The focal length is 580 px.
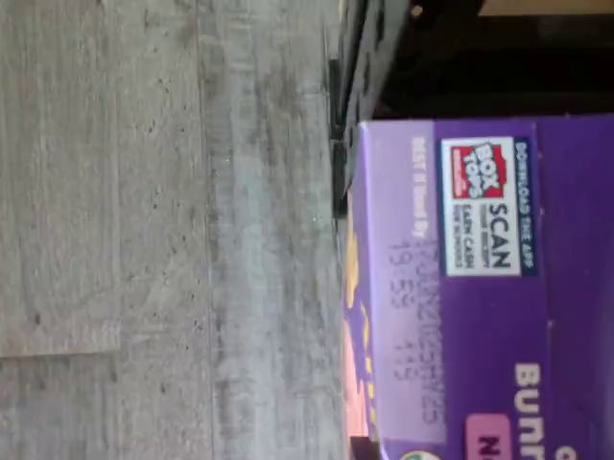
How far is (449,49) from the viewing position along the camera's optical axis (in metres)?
0.22

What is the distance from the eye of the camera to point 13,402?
37.0cm

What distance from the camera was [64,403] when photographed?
371 millimetres

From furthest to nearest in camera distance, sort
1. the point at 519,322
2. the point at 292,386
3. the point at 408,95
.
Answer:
1. the point at 292,386
2. the point at 408,95
3. the point at 519,322

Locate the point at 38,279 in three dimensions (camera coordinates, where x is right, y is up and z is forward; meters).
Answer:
(-0.180, -0.025, 0.378)

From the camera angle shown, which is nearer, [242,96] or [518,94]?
[518,94]

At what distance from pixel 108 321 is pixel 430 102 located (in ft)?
0.81

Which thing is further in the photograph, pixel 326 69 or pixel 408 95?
pixel 326 69

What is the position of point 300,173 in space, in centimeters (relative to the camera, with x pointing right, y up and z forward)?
(-1.0, 4.5, 39.0)

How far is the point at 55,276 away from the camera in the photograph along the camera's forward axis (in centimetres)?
37.9

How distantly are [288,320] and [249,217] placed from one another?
2.89 inches

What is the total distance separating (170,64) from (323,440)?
26.9cm

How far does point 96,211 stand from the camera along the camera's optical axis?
383 millimetres

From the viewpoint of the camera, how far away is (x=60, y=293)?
0.38 metres

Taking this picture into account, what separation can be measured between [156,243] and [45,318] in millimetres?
85

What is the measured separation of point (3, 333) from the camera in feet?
1.23

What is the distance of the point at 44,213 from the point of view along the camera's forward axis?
1.255 feet

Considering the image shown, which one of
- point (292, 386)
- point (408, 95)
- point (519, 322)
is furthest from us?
point (292, 386)

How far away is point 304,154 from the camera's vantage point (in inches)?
15.40

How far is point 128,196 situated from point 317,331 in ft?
0.50

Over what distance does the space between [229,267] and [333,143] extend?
4.26 inches

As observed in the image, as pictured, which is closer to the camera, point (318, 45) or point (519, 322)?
point (519, 322)

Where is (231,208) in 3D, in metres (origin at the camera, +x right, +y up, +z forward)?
(-0.056, 0.021, 0.386)
